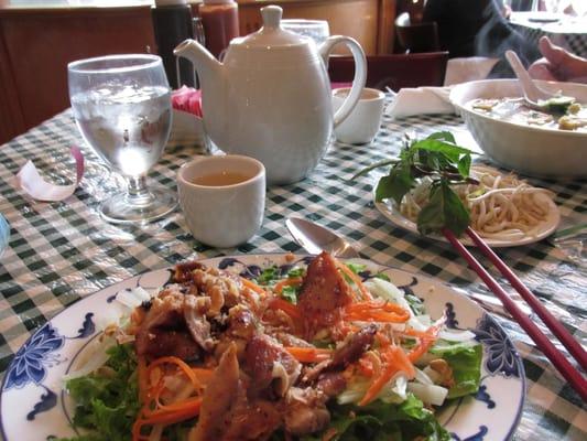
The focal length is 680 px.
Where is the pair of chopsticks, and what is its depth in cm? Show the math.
Position in the image: (526, 320)
Opposite edges: (447, 229), (586, 399)
Size in pixels = sqrt((586 - 447)^2 + (399 - 229)^2) = 220 px
Actual size: about 13.0 cm
Depth = focal length * actual size / size in pixels = 680 * 13.0 / 220 = 40.2 cm
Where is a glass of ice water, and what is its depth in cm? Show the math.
Position in the image: (124, 127)
Opposite edges: (111, 56), (144, 222)
Size in pixels = sqrt((144 - 111)^2 + (222 - 56)^2) = 169 px
Actual size: about 14.5 cm
Depth = focal length * actual size / size in pixels = 680 * 14.5 / 169 = 58.3 cm
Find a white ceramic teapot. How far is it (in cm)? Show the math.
Position in the image: (272, 96)
Opposite edges: (182, 43), (332, 131)
Size in pixels = sqrt((332 - 182)^2 + (131 - 43)^2) = 174 px
Actual size: about 15.5 cm
Depth = focal length * actual size / size in pixels = 680 * 15.5 / 174 = 60.6 cm
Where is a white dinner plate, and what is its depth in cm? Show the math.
Position in the image: (466, 240)
Opposite edges: (380, 212), (552, 232)
Size in pixels = sqrt((552 - 380)^2 + (232 - 212)^2) = 173 px
Actual size: about 13.7 cm
Depth = focal length * actual size / size in pixels = 680 * 13.7 / 173 = 53.8 cm
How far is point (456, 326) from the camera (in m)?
0.425
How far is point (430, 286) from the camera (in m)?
0.453
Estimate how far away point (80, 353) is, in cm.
41.4
